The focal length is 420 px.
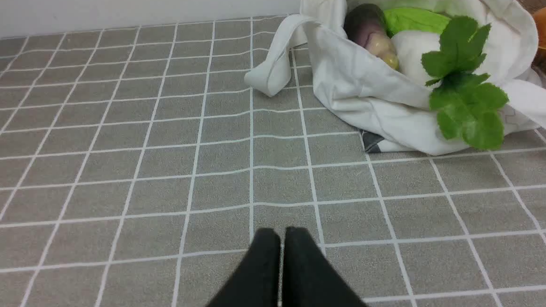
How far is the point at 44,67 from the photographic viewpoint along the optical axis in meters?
0.479

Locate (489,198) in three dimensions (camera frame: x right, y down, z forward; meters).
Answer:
(0.154, 0.032, 0.305)

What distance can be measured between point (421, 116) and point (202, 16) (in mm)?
333

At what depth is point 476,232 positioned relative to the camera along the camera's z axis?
284 mm

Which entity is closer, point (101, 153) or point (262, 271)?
point (262, 271)

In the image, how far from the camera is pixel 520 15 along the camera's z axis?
351mm

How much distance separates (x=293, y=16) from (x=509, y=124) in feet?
0.650

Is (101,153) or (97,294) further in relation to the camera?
(101,153)

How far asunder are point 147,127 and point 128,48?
0.163 meters

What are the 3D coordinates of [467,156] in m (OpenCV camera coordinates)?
(0.153, 0.002, 0.337)

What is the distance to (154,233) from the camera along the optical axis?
297mm

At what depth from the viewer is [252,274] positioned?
0.292 feet

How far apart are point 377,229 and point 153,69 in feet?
0.998

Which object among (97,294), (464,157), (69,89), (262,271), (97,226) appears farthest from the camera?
(69,89)

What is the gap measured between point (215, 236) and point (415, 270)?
5.19 inches

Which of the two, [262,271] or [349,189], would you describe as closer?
[262,271]

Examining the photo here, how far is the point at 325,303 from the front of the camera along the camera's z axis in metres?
0.079

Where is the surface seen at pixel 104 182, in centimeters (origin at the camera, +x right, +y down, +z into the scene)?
(-13.3, 2.3, 33.7)

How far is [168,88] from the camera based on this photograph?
435 millimetres

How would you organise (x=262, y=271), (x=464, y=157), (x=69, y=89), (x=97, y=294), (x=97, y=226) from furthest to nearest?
(x=69, y=89), (x=464, y=157), (x=97, y=226), (x=97, y=294), (x=262, y=271)

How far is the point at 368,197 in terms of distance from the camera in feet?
1.021

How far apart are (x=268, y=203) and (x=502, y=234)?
0.158 meters

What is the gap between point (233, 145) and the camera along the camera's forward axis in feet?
1.189
